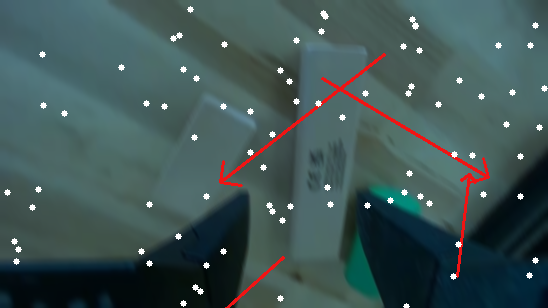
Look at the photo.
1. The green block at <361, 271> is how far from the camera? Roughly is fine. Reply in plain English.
Roughly 17 cm from the viewpoint.
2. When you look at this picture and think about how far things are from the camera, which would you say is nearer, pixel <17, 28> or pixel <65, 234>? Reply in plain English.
The closer one is pixel <17, 28>.
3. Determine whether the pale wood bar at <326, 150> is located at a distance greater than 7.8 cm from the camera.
yep
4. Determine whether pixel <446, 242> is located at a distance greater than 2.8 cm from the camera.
yep
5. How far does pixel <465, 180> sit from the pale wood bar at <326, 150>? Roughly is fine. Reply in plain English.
~11 cm
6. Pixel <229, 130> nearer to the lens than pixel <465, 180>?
yep
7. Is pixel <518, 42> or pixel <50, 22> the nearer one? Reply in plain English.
Looks like pixel <50, 22>.
